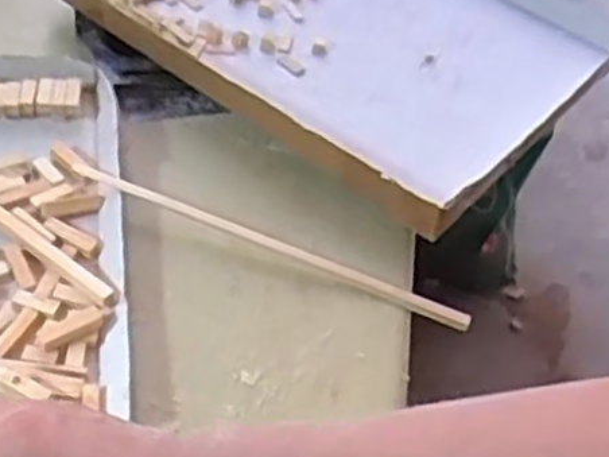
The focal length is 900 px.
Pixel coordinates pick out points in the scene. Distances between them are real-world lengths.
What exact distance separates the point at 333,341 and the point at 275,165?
6.27 inches

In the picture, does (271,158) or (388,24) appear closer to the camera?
(271,158)

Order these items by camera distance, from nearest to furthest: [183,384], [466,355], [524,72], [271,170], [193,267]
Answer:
[183,384], [193,267], [271,170], [524,72], [466,355]

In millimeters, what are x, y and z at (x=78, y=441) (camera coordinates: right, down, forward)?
(-93, 88, 368)

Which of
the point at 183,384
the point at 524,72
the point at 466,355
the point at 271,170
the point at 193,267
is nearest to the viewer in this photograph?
the point at 183,384

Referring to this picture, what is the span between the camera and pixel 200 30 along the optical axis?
730mm

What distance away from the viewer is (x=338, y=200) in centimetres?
64.6

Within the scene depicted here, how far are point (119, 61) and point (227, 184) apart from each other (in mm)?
140

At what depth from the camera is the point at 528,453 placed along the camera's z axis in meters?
0.35

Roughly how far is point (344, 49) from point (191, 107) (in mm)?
142

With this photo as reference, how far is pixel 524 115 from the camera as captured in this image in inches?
28.64

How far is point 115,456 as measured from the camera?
1.207 feet

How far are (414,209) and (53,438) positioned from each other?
0.30 meters

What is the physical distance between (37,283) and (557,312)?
1224 millimetres

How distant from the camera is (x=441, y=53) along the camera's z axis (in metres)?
0.76

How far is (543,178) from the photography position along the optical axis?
1.87 meters

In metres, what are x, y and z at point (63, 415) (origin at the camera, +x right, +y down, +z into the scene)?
(-0.102, 0.080, 0.379)

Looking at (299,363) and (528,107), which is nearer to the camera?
(299,363)

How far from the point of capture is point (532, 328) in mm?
1563

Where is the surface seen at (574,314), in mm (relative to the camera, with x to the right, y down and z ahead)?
(473, 151, 1638)

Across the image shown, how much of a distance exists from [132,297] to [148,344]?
37mm

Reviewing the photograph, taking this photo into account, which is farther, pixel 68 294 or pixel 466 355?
pixel 466 355

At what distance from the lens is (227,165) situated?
0.67m
